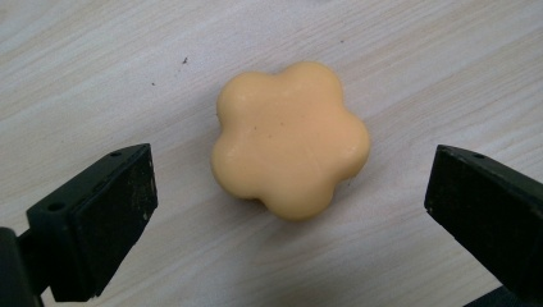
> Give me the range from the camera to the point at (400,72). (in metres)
Around 0.141 metres.
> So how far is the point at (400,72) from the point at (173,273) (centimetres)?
Roughly 15.2 centimetres in a straight line.
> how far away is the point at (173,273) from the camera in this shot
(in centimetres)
It's roughly 13.7 centimetres from the lens.
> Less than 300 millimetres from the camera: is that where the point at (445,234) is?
yes
